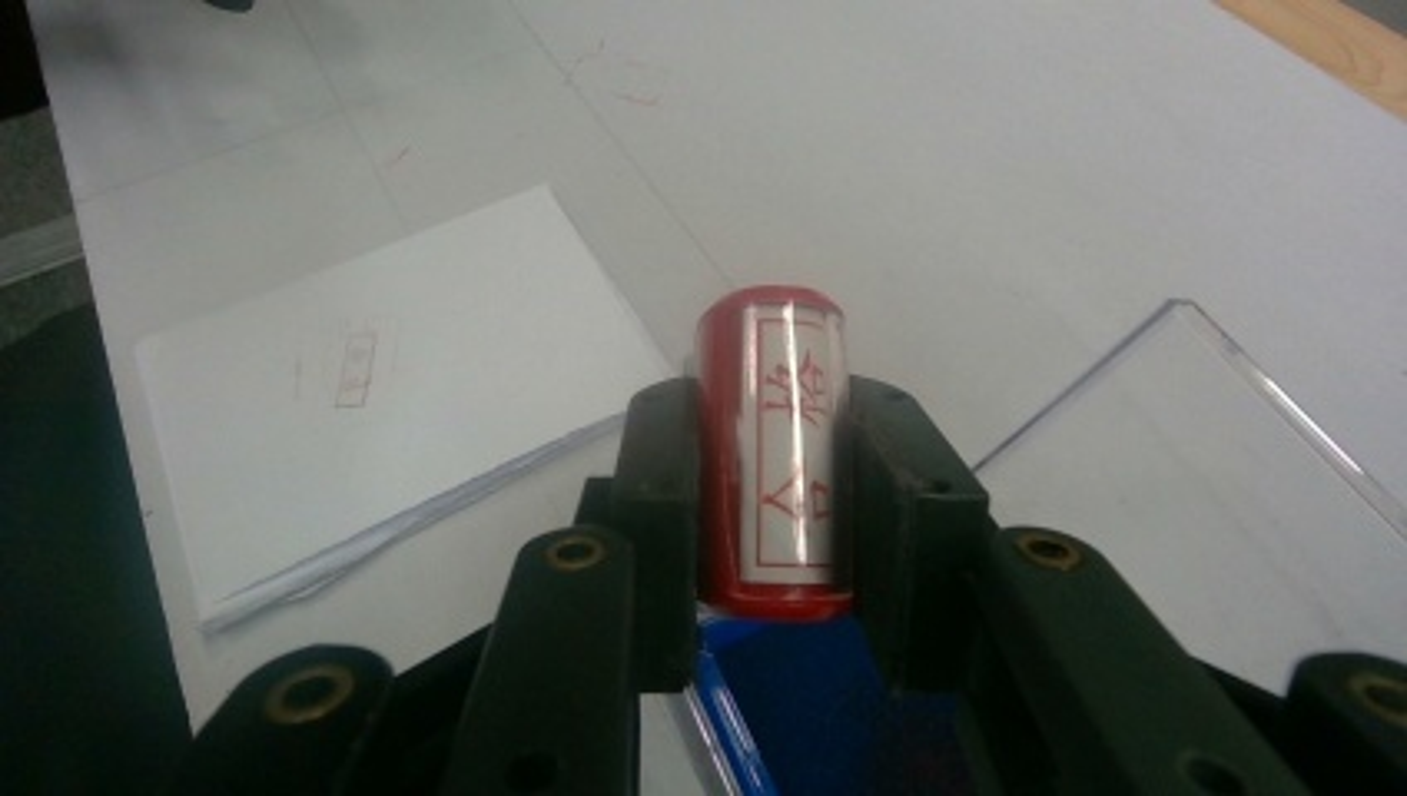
The real-world length of the paper near (379, 389) comes to approximately 151 mm.
Out of the paper near (379, 389) and the red cylindrical stamp, closest to the camera is the red cylindrical stamp.
